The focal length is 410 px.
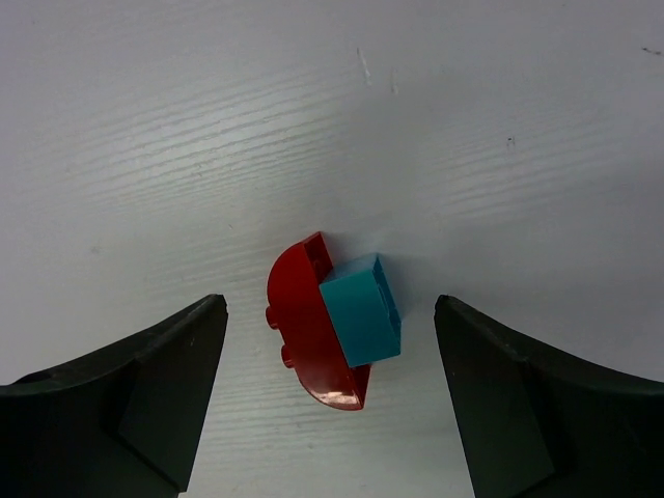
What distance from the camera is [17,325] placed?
203 mm

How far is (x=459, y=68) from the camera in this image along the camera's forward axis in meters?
0.150

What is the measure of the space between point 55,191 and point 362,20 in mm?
156

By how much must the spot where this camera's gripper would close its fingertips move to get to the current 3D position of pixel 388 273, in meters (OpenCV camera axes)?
(0.024, -0.010, 0.018)

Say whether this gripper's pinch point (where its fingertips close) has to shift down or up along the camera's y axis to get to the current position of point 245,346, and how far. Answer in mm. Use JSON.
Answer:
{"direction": "down", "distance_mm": 23}

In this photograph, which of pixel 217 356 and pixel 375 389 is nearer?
pixel 217 356

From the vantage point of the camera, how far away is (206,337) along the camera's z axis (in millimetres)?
131

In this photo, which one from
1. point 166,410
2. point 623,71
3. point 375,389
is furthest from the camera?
point 375,389

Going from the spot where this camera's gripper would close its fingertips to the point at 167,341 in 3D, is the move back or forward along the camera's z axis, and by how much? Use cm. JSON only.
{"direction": "back", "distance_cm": 4.8}

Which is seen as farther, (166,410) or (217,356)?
(217,356)

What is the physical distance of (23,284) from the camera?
0.652ft

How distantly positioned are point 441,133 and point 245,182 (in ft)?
0.266

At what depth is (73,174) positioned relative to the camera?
18.5 cm

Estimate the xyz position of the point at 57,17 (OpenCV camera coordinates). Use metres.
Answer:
(-0.117, -0.099, 0.174)

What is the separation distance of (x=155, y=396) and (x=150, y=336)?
16 millimetres

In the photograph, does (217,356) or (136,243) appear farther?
(136,243)

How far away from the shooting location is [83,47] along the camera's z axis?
6.85 inches

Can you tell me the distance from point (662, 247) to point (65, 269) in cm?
25.2

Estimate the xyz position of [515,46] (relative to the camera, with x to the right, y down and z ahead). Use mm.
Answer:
(67, -73, 146)

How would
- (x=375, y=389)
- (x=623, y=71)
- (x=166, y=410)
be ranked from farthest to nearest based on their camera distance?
(x=375, y=389) > (x=623, y=71) > (x=166, y=410)

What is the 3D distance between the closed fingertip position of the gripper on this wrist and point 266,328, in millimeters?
44

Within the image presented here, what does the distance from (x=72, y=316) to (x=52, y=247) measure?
0.035 meters

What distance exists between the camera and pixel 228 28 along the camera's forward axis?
0.162m

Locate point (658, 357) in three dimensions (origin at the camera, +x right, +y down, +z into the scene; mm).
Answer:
(126, 42, 154)

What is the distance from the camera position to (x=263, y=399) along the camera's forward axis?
0.611 ft

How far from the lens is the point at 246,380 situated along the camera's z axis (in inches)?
7.32

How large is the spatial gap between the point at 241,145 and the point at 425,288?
0.096 metres
